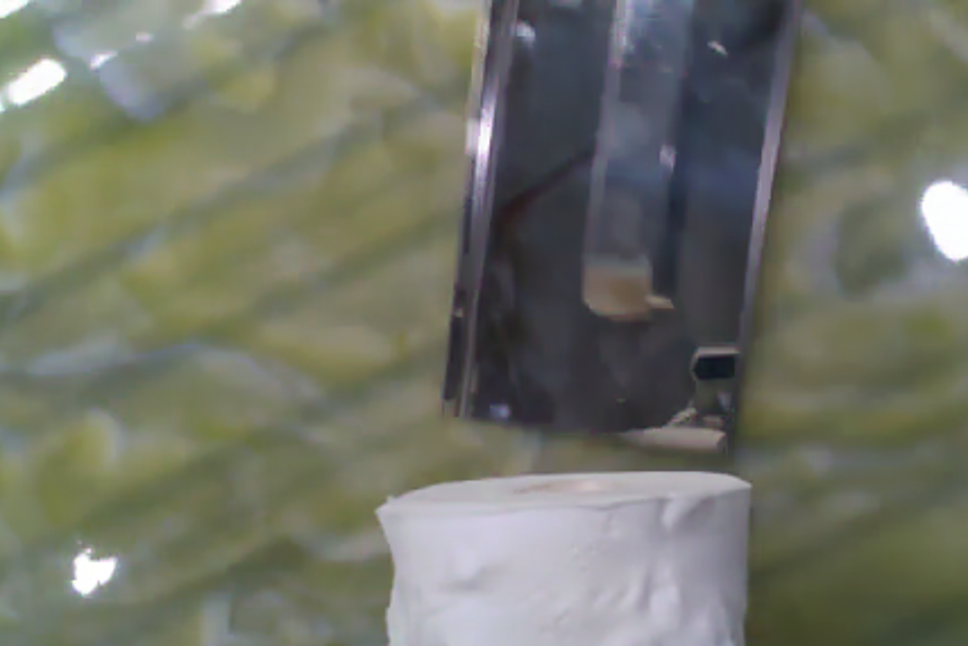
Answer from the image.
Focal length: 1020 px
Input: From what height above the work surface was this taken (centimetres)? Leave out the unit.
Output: 34.9
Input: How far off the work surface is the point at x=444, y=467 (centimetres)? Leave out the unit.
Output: 0.0
